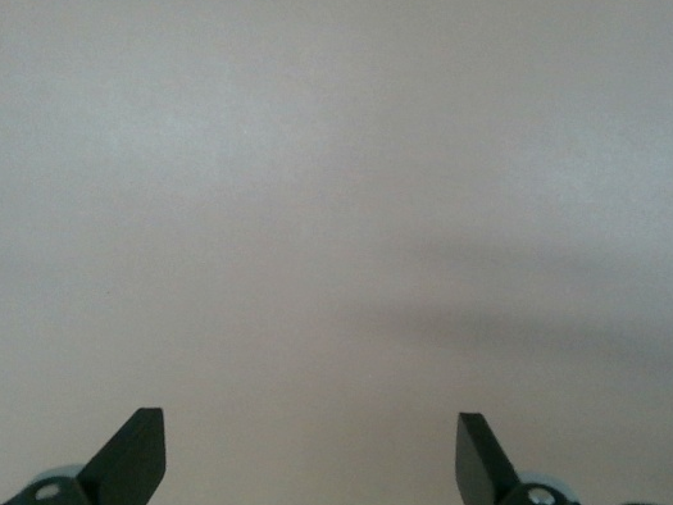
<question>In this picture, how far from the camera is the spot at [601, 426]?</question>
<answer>65.1 cm</answer>
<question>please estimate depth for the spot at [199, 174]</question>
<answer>62.2 cm</answer>
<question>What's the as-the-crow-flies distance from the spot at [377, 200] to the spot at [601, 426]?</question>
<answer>42.4 cm</answer>
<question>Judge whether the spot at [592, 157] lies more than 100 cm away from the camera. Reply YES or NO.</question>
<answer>NO</answer>
